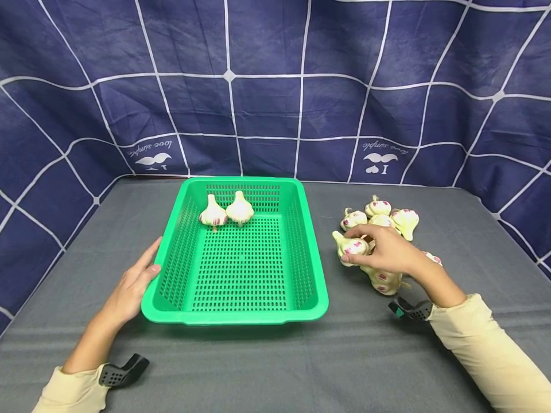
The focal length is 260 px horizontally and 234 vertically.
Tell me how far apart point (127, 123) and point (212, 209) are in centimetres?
29.3

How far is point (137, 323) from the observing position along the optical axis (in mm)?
433

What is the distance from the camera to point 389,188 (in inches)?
30.55

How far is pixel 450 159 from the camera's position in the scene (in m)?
0.72

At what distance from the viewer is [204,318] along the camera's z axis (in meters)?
0.35

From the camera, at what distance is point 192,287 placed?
0.49 meters

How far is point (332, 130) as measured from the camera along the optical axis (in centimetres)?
64.7

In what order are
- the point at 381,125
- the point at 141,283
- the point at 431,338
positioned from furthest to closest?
1. the point at 381,125
2. the point at 431,338
3. the point at 141,283

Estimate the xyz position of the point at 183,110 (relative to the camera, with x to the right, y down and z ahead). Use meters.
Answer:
(-0.213, -0.248, 0.602)

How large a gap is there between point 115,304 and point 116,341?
11.1 cm

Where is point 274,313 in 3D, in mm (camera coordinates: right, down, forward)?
(-1, 165, 365)

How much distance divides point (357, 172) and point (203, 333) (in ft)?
1.91

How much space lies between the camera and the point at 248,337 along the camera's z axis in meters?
0.44

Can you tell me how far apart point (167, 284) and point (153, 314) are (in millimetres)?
74

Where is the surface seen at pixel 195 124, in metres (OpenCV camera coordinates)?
(-0.193, -0.221, 0.628)

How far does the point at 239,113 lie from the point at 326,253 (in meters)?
0.40

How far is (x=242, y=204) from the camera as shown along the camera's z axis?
0.57 meters

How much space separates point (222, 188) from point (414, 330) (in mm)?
481

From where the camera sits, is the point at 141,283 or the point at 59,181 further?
the point at 59,181

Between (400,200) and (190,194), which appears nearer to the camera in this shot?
(190,194)

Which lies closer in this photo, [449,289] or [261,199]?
[449,289]

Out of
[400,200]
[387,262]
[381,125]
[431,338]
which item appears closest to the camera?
[387,262]

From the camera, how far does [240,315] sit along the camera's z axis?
0.36m
